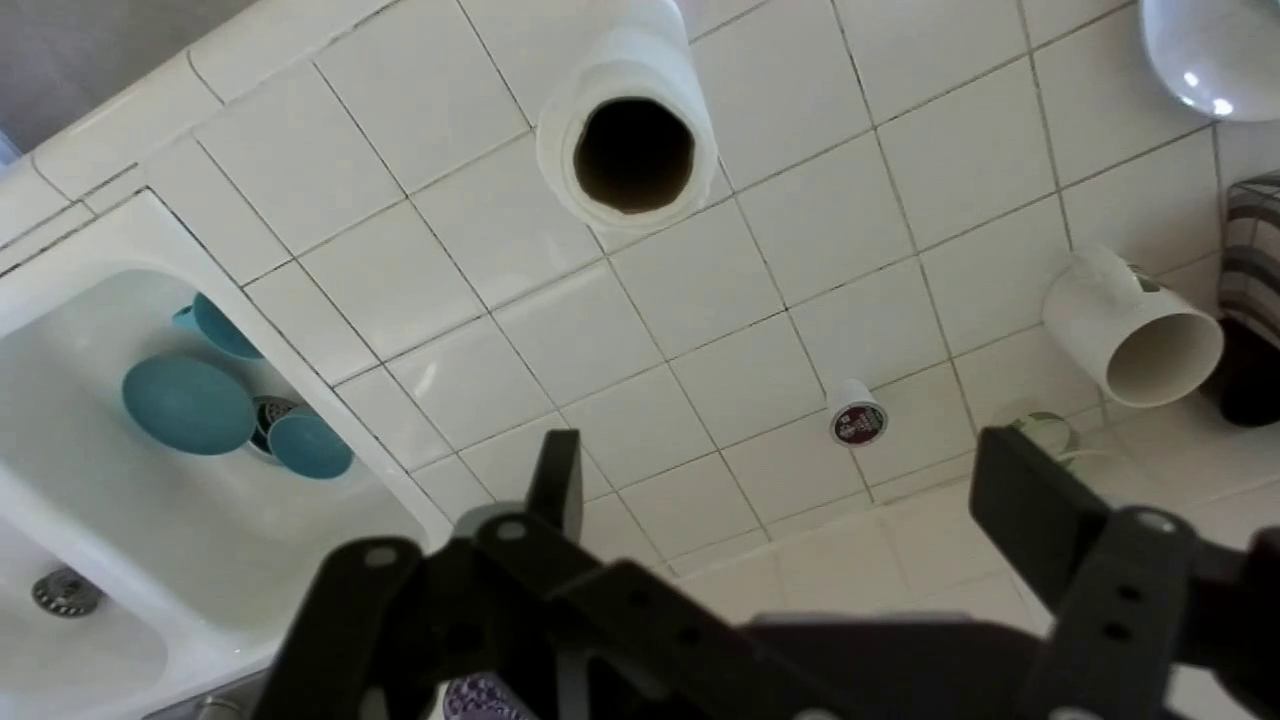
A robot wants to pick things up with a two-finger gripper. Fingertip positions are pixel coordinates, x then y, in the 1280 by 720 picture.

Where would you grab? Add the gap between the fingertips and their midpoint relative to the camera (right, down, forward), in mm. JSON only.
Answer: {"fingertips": [[1083, 376], [1177, 286]], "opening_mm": 90, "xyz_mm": [368, -25, 560]}

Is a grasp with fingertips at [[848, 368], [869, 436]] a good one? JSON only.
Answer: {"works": true}

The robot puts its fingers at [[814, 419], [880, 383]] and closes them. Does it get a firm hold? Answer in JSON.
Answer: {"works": true}

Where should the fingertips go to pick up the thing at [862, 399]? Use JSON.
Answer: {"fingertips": [[813, 420], [887, 392]]}

